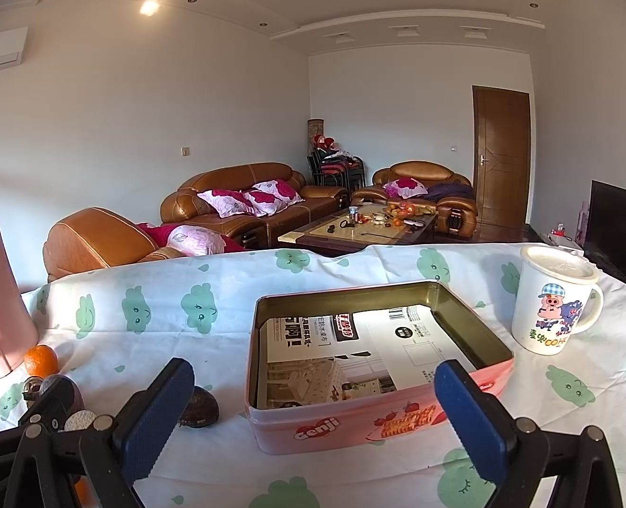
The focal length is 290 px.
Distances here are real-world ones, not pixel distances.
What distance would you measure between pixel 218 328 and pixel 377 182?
3984 mm

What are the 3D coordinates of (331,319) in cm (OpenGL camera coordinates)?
(2.0, -7.0, -30.8)

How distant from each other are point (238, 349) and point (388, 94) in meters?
4.614

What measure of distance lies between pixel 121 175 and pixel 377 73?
386.0cm

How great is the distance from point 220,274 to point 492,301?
1.118ft

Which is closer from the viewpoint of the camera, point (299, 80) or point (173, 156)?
point (173, 156)

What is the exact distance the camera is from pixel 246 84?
3190 millimetres

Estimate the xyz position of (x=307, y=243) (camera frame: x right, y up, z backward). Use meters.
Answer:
(-0.033, 0.059, -1.699)

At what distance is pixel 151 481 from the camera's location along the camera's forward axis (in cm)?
12.8

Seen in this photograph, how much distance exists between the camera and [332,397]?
0.213m

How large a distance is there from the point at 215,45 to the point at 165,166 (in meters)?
1.634

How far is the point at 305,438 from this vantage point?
0.159m

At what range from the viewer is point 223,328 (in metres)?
0.311

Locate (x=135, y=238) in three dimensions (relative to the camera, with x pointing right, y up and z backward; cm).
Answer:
(-77.6, 8.2, -109.6)

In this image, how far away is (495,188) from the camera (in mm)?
3641

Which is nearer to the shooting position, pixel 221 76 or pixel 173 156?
pixel 173 156

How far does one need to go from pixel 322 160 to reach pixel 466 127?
2.239 metres

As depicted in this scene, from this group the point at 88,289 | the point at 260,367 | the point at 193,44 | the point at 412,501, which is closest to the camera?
the point at 412,501

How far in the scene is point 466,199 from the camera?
3.058m

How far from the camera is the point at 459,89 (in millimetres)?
3402

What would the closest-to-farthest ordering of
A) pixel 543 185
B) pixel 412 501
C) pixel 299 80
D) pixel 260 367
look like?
pixel 412 501 < pixel 260 367 < pixel 543 185 < pixel 299 80

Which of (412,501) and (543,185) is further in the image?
(543,185)

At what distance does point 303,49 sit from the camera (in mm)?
3855
